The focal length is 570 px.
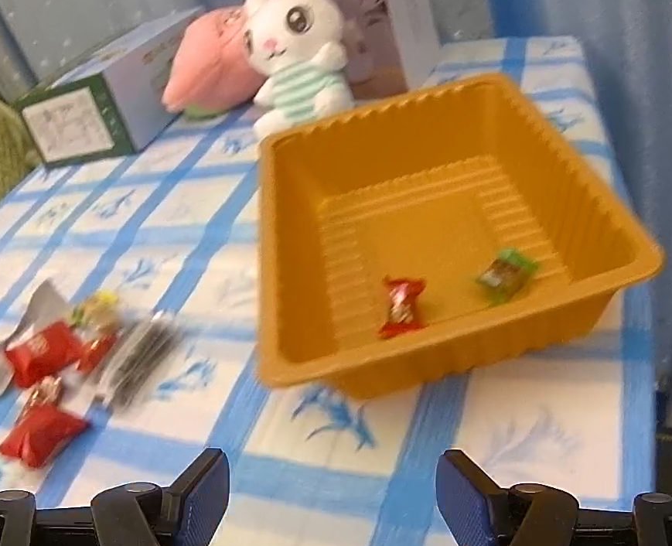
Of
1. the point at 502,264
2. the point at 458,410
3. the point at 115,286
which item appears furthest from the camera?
the point at 115,286

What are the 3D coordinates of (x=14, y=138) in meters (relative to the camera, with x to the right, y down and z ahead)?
(-0.891, -0.391, 1.411)

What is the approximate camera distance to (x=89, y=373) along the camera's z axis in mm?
407

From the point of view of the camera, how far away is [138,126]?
0.73 m

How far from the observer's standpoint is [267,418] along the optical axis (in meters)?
0.34

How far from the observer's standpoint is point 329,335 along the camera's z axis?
0.37 metres

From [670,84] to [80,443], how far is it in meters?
0.77

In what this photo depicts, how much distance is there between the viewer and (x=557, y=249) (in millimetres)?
370

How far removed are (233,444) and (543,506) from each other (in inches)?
10.83

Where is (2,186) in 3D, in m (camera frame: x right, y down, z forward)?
(-0.882, -0.246, 1.350)

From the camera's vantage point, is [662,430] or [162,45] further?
[662,430]

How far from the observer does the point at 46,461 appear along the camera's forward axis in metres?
0.36

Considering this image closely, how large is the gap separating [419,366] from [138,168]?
1.712 feet

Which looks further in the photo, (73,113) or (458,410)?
(73,113)

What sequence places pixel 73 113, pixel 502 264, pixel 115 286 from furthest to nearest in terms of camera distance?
pixel 73 113 > pixel 115 286 > pixel 502 264

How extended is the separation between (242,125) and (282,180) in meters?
0.28

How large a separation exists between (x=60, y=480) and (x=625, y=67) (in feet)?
2.53

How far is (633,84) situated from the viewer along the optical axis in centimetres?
66.5

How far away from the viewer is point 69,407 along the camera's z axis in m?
0.40

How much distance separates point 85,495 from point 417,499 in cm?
21.6

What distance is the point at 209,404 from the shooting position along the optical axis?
36.6cm

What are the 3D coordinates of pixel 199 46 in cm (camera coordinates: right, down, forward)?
(-17.5, -29.6, 69.6)

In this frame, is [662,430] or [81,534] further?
[662,430]
